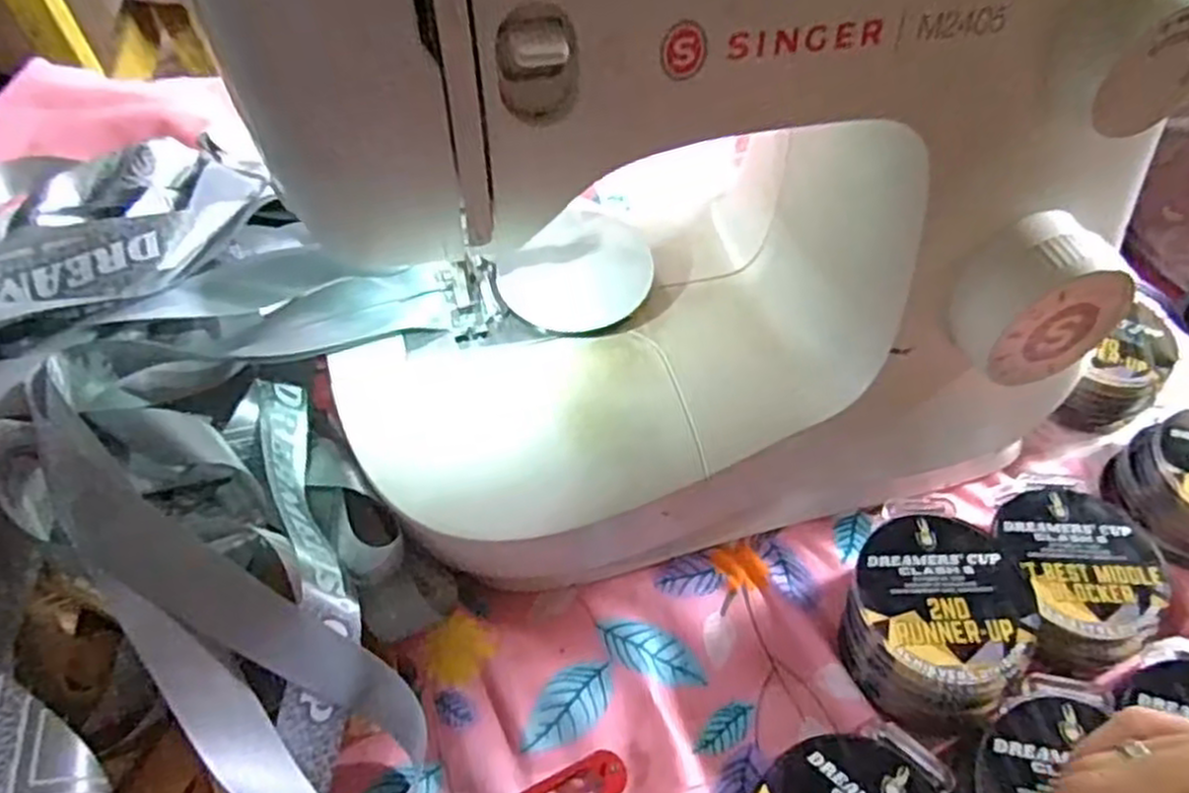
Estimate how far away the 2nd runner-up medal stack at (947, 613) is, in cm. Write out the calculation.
Opposite edges: (935, 512), (935, 739)
Actual size: about 10.0 cm
Size in the image = 739 - 512 = 227 px
Focal length: about 770 px
Depth = focal length * actual size / size in the image = 770 * 10.0 / 227 = 33.9 cm
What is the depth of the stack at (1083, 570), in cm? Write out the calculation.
Opposite edges: (1041, 484), (1106, 672)
Actual size: about 9.3 cm
Size in the image = sqrt((1106 - 1041)^2 + (672 - 484)^2) = 199 px
Depth = focal length * actual size / size in the image = 770 * 9.3 / 199 = 36.0 cm
